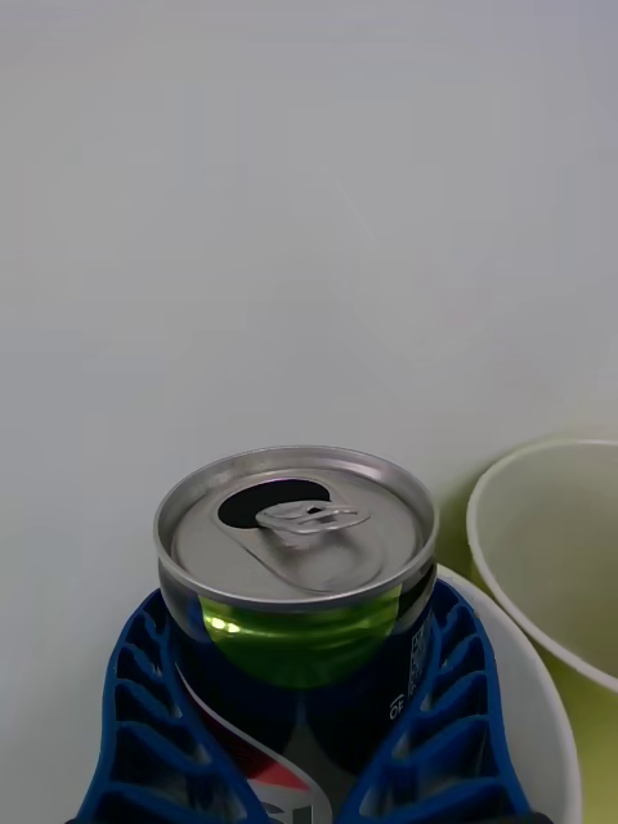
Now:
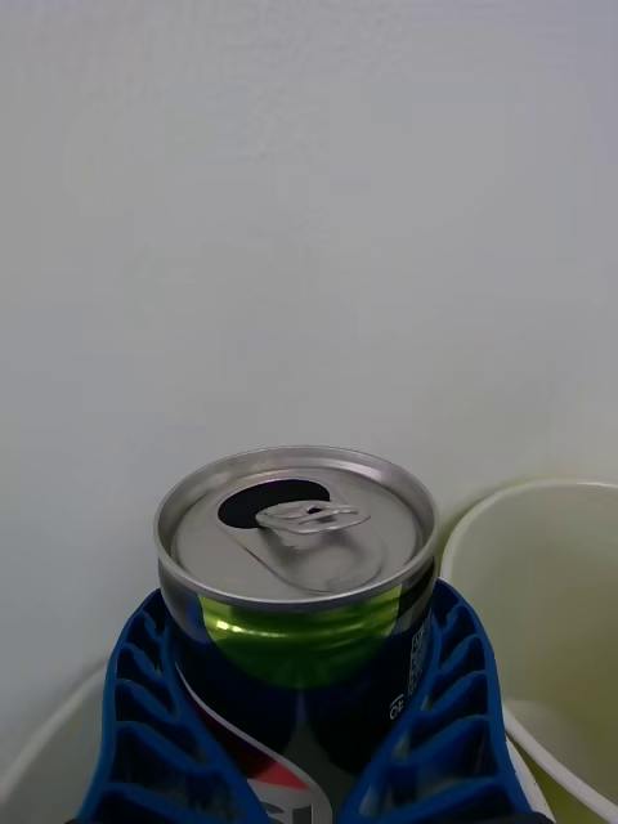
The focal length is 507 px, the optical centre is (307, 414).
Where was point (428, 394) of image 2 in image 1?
[448, 373]
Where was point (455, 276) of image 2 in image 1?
[468, 278]
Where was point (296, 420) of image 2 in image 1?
[345, 397]
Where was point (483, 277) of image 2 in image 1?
[491, 277]
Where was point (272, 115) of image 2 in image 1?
[324, 168]
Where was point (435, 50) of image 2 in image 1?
[447, 105]
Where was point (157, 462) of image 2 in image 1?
[243, 431]
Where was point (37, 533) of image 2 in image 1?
[160, 485]
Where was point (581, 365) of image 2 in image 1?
[580, 344]
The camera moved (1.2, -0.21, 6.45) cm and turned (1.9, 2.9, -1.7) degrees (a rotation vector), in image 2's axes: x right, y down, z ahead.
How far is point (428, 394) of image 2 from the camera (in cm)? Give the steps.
Same point in image 1: (448, 373)
Lens distortion: small
Corrected for the turn = (448, 373) rotated by (-1.9, -2.9, 1.7) degrees = (421, 394)
Disparity in x = 421 - 428 = -7 px, too small to triangulate
Depth ~ 25.4 cm
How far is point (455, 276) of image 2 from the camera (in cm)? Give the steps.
Same point in image 1: (468, 278)
Lens distortion: small
Corrected for the turn = (468, 278) rotated by (-1.9, -2.9, 1.7) degrees = (443, 302)
Disparity in y = 302 - 276 = 26 px
Pixels from centre = 302 - 414 = -112 px
Depth = (focal length * move down - pixels from centre * move ahead) / disparity = (507 * (-0.21) - (-112) * 6.45) / 26 = (-106.47 - (-722.4)) / 26 = 615.93 / 26 = 23.7 cm
